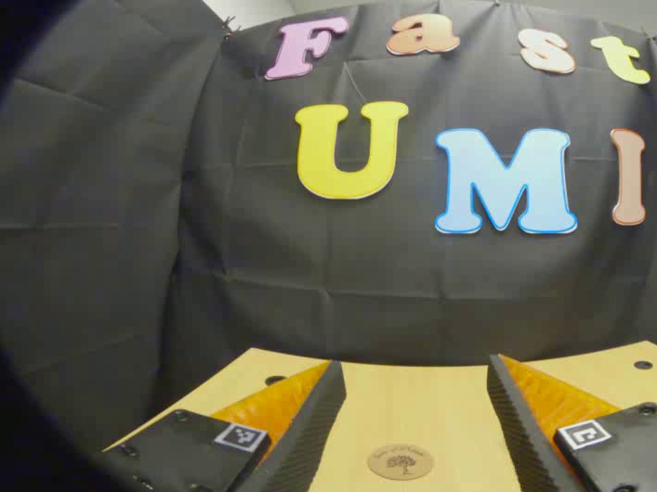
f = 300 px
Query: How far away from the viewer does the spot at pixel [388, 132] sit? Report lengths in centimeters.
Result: 86.3 centimeters
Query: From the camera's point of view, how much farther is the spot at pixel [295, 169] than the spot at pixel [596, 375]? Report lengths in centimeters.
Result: 51.1 centimeters
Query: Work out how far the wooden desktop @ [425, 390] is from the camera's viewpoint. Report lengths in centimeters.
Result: 57.6 centimeters
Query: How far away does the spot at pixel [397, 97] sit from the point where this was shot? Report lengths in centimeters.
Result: 85.6 centimeters
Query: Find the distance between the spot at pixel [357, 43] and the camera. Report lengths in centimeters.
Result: 90.5 centimeters
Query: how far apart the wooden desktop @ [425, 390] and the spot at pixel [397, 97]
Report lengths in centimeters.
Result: 97.9 centimeters
